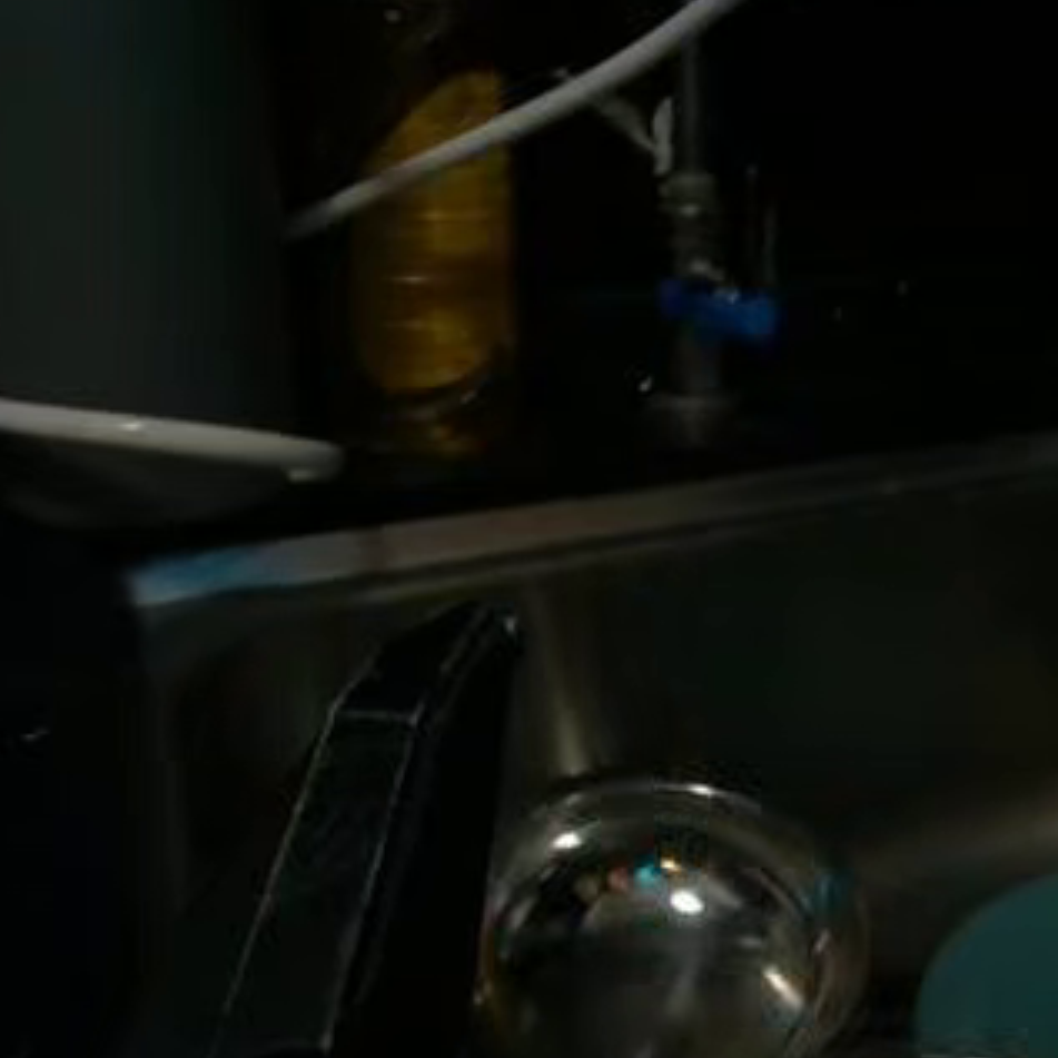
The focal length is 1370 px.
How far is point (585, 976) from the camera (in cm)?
52.4
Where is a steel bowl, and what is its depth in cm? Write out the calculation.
Location: (675, 952)
Edges: (481, 1033), (824, 855)
Size in the image = sqrt((824 - 481)^2 + (1033 - 855)^2) = 386 px
Actual size ≈ 14.9 cm
Distance from the camera = focal length * actual size / size in the image = 1370 * 14.9 / 386 = 52.9 cm
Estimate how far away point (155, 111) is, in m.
0.46
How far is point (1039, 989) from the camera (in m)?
0.55
